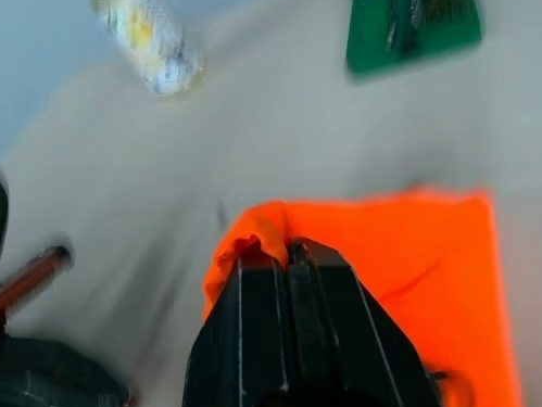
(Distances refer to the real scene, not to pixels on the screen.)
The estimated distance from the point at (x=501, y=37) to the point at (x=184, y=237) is 275 millimeters.
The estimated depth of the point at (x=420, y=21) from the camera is 340 millimeters.
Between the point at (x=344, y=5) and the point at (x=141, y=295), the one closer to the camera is the point at (x=141, y=295).
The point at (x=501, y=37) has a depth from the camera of 323 millimeters.
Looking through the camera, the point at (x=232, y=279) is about 73 millimeters away.
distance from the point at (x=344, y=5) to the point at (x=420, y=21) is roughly 135 millimeters
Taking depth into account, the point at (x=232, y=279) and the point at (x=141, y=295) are 257 millimeters apart.
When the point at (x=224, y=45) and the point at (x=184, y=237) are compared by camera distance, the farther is the point at (x=224, y=45).
